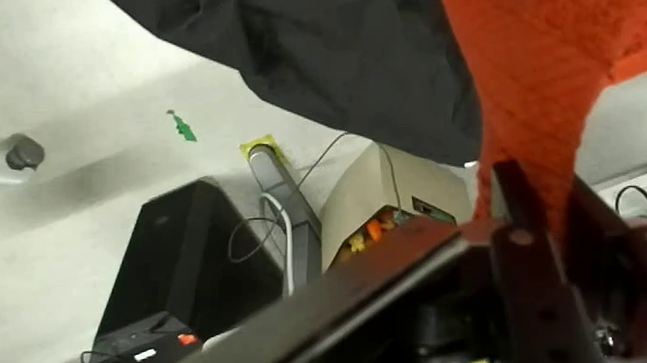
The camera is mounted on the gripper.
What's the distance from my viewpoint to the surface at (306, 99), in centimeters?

I'd say 48.2 cm.

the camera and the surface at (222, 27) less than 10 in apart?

no

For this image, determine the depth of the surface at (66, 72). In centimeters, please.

152.4 cm from the camera.

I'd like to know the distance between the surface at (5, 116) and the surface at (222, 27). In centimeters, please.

The distance is about 133.8 cm.

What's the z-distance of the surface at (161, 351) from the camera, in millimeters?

It's about 1372 mm away.

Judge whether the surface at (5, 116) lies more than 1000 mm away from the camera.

yes

